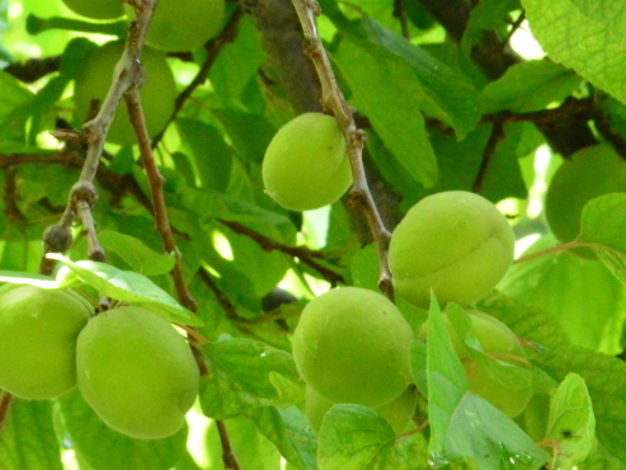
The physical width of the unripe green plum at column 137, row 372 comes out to 3.9 cm.
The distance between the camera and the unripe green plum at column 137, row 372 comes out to 45.7 cm.
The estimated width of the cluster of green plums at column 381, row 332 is 7.8 cm.
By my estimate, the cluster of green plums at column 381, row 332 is 45.7 cm from the camera.
